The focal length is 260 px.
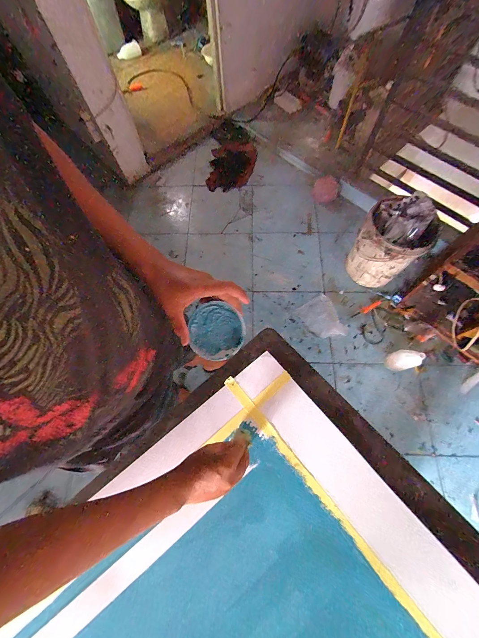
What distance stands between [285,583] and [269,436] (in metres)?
0.22

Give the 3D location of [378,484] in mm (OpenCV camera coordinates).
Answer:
(246, 293, 454)

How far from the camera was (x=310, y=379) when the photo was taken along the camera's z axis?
53.0 centimetres

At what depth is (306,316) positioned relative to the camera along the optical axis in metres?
1.33

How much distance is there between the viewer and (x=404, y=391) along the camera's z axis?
117.4 centimetres

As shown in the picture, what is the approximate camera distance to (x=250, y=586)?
0.42m

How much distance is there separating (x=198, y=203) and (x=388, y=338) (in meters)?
1.39

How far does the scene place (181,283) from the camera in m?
0.36

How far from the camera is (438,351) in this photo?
1.21 m

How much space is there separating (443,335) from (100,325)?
143.6cm

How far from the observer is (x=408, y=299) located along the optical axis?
4.244ft

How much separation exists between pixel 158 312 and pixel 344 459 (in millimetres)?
422

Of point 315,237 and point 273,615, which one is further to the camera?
point 315,237

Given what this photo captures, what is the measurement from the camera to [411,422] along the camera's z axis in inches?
45.61

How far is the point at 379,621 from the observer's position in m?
0.39

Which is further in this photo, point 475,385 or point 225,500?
point 475,385

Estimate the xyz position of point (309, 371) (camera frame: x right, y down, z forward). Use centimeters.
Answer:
(14.7, 11.0, 53.7)

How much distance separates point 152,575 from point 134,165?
1.98 m

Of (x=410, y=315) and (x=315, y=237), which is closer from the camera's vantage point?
(x=410, y=315)

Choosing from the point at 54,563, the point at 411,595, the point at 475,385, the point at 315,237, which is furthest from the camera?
the point at 315,237

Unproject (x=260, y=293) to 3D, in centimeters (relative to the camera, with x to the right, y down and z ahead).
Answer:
(11.6, -13.8, 140.3)

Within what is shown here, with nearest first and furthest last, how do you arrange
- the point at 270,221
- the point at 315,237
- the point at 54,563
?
1. the point at 54,563
2. the point at 315,237
3. the point at 270,221

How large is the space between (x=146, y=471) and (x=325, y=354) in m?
1.07
